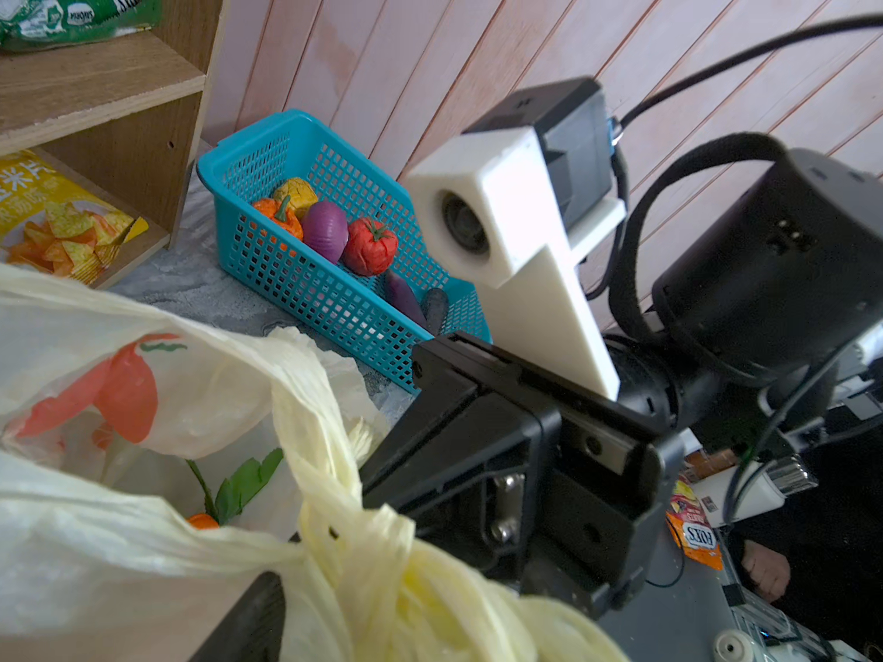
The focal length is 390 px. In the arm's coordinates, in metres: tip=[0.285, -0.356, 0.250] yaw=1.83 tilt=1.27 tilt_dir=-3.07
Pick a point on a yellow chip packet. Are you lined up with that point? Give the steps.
Yellow chip packet: pixel (5, 217)
Going straight down, the gripper lands at: (397, 588)
Offset right in the image ≈ -0.228 m
Offset up in the image ≈ 0.248 m
Image right, in the arm's axes = (cos(yaw), sin(yaw)) = (cos(1.83), sin(1.83)) = (-0.256, 0.967)
Image up, in the arm's axes = (-sin(yaw), cos(yaw)) = (-0.967, -0.256)
Move = offset right * image right + offset up * image up = -0.228 * (-0.256, 0.967) + 0.248 * (-0.967, -0.256) = (-0.181, -0.284) m
New position = tip + move = (0.285, -0.356) + (-0.181, -0.284) = (0.104, -0.640) m
Length of the move = sqrt((-0.181)^2 + (-0.284)^2) = 0.337 m
Lined up (within 0.02 m)? 0.337 >= 0.02, so no
